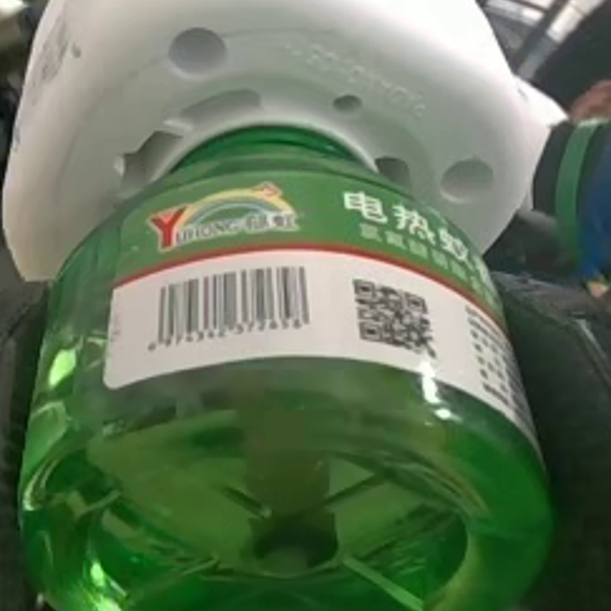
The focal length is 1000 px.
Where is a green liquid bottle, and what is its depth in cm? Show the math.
Position in the image: (280, 463)
Edges: (26, 445), (512, 364)
Size in pixels = sqrt((512 - 26)**2 + (445 - 364)**2) = 493 px
Physical size ~ 3.6 cm
Depth = focal length * physical size / size in pixels = 1000 * 3.6 / 493 = 7.3 cm
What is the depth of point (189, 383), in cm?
6.6
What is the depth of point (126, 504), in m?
0.073
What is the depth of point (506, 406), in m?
0.071
